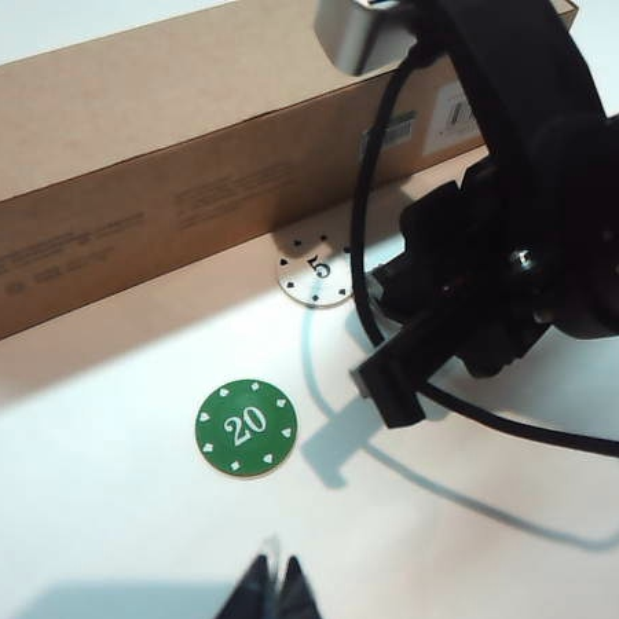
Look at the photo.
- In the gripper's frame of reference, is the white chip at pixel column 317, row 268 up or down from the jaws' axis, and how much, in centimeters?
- You'd move 3 cm down.
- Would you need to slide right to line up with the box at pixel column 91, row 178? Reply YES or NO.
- NO
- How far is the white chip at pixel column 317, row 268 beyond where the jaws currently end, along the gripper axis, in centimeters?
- 19 cm ahead.
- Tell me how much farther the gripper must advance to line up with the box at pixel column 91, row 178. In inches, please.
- Still 6 in.
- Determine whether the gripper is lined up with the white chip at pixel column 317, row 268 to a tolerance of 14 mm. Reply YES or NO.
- NO
